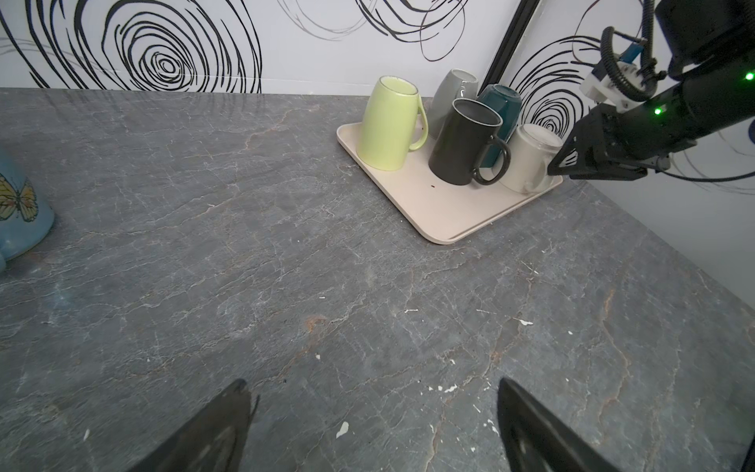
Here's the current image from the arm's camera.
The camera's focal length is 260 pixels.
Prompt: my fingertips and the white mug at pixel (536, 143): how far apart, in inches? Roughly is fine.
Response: Roughly 17 in.

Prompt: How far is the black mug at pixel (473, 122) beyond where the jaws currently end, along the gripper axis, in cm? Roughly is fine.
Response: Roughly 33 cm.

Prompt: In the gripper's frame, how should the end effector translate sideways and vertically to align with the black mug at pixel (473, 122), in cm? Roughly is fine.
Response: Right 14 cm, then up 6 cm.

